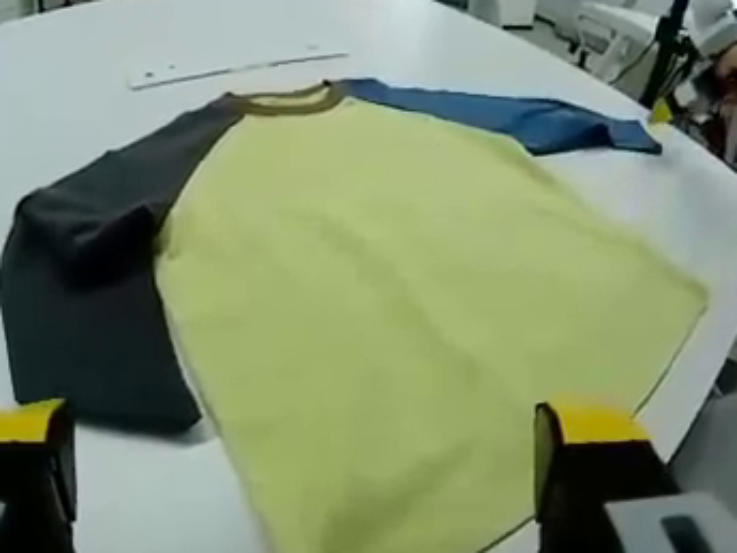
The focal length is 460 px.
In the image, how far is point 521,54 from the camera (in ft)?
2.32

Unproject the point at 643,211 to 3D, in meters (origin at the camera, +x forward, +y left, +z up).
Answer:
(0.399, -0.286, 0.056)

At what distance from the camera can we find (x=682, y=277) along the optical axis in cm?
32.6

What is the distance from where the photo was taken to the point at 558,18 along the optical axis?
14.142 ft

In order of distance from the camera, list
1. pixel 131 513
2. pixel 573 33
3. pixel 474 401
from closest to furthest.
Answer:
pixel 131 513 → pixel 474 401 → pixel 573 33

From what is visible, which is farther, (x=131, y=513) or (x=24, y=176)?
(x=24, y=176)

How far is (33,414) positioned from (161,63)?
21.16 inches

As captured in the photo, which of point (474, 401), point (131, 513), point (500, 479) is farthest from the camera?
point (474, 401)

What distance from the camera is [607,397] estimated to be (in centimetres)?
24.5

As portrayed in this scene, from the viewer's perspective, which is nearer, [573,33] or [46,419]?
[46,419]

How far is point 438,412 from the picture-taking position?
22.5cm

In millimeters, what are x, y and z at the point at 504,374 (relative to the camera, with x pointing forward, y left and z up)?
(247, -78, -56)

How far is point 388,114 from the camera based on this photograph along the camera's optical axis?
438 millimetres

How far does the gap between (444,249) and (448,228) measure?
0.076ft

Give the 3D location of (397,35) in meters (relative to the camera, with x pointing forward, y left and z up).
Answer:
(0.669, -0.058, 0.391)

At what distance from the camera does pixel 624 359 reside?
0.27m

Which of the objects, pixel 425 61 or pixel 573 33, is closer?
pixel 425 61

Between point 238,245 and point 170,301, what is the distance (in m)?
0.06

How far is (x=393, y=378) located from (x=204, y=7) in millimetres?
778

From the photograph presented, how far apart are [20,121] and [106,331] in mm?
331

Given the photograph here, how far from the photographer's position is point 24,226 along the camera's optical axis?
0.25m

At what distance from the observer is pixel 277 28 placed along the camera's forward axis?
2.034 ft

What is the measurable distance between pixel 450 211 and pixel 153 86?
357 mm
